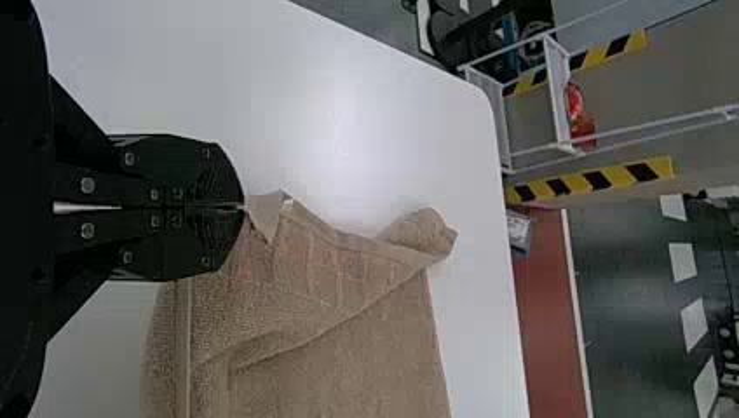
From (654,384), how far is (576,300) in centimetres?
201.0

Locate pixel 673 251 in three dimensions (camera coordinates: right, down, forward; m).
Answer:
(4.380, 0.639, 5.382)

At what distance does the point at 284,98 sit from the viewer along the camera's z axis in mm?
326

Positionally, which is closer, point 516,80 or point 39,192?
point 39,192

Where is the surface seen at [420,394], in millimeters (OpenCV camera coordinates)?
(51, 188, 377)

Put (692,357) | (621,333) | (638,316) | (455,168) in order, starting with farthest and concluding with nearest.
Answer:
(692,357) → (638,316) → (621,333) → (455,168)

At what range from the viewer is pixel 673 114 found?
1.67 metres

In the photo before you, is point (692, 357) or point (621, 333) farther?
point (692, 357)

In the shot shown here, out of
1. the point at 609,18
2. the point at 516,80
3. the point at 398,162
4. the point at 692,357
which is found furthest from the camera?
the point at 692,357

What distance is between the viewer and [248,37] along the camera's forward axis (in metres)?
0.31

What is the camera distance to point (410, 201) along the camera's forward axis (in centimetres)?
41.4

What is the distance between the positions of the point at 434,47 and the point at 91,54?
1923mm

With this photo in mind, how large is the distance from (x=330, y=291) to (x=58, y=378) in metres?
0.18

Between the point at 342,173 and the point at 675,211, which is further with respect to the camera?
the point at 675,211

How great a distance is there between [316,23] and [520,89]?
2119 mm

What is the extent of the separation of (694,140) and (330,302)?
6.439 ft

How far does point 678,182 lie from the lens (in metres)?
1.83

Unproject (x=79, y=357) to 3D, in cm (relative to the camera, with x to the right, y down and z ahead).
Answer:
(-16.3, 8.5, 20.9)

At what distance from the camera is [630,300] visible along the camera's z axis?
142.67 inches

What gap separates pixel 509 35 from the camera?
227.4cm

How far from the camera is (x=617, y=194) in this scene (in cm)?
204.3

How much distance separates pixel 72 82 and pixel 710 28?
7.364ft

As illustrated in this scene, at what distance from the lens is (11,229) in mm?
91
